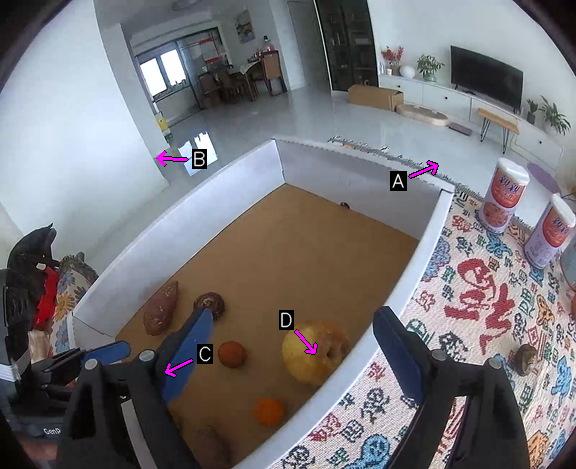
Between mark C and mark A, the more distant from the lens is mark A.
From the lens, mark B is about 238.6 cm away.
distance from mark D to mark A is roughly 164.2 cm
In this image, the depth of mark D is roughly 17.6 cm.
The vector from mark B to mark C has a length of 313.4 cm.
